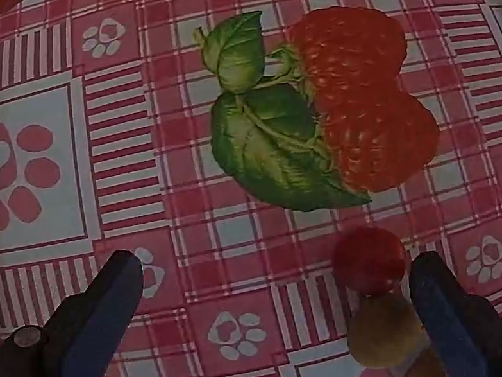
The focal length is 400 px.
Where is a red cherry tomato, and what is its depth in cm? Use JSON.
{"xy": [368, 259], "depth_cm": 11.6}
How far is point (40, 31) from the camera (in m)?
0.14
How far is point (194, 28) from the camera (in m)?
0.15
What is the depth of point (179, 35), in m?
0.15
